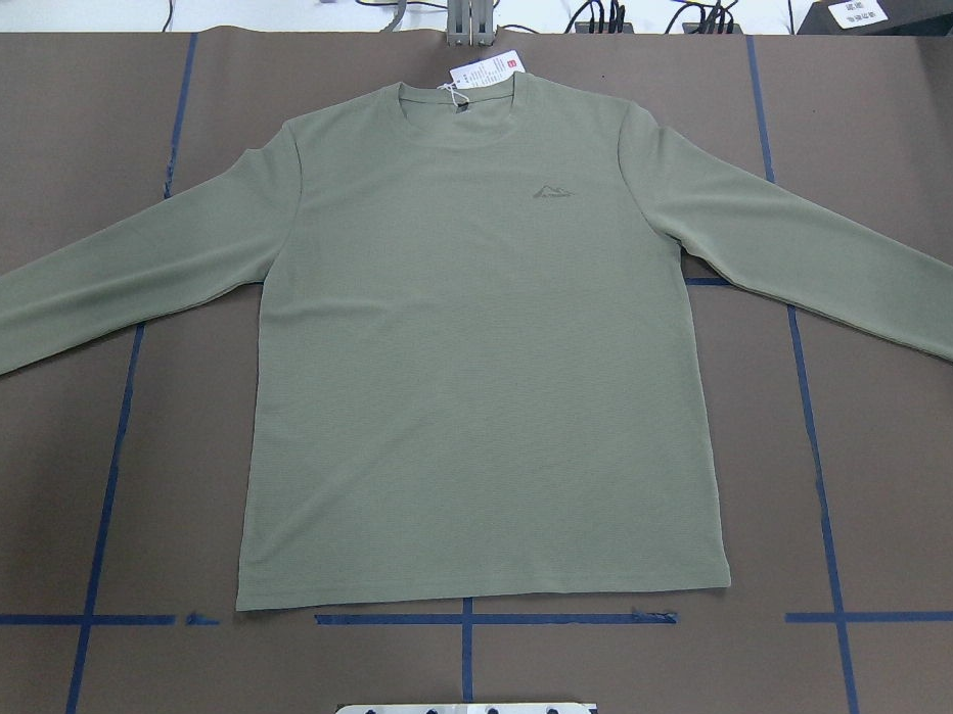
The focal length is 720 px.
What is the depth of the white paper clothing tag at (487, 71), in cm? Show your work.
Real size: about 10.4 cm
Edges: (453, 82), (521, 60)
Size in the image = sqrt((521 - 453)^2 + (82 - 60)^2) = 71 px
Distance from the camera = focal length * real size / size in the image = 720 * 10.4 / 71 = 105.5 cm
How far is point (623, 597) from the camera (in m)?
0.766
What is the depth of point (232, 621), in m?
0.754
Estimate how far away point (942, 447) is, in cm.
82.8
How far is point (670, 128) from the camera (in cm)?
97.3
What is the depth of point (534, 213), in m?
0.931
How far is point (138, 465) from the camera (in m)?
0.814
